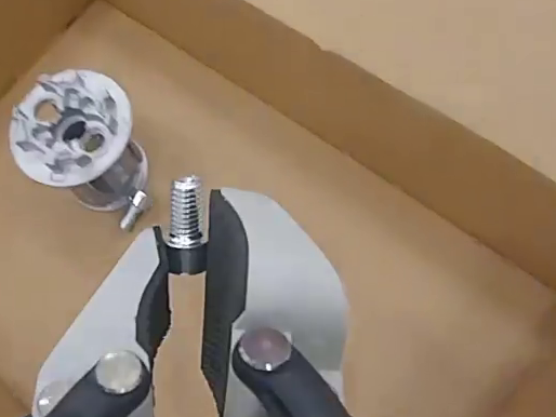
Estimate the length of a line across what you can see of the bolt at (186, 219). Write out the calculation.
Physical span ~ 2.2 cm
Endpoints: (186, 176), (186, 274)
Apparent span = 274 - 176 = 98 px
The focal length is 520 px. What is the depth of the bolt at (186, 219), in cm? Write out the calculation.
Depth = focal length * physical span / apparent span = 520 * 2.2 / 98 = 11.7 cm
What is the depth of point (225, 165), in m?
0.27
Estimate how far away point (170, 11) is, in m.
0.27
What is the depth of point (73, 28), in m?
0.31
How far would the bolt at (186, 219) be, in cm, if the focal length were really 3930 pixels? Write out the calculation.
Depth = focal length * physical span / apparent span = 3930 * 2.2 / 98 = 88.2 cm
